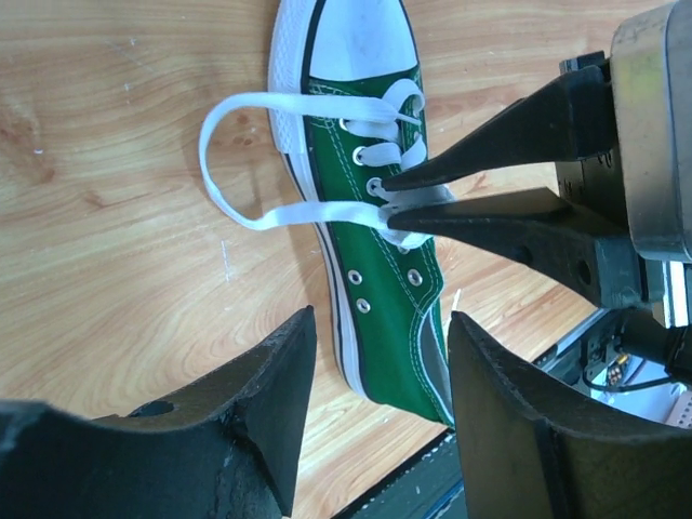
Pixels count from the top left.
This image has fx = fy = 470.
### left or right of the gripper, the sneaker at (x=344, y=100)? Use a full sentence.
To center on the sneaker at (x=344, y=100), the arm must translate left.

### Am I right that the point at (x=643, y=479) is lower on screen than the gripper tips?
Yes.

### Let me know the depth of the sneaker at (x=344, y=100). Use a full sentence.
Along the camera's viewing axis, the sneaker at (x=344, y=100) is 22.0 centimeters out.

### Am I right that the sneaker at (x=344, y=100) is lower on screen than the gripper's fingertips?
No.

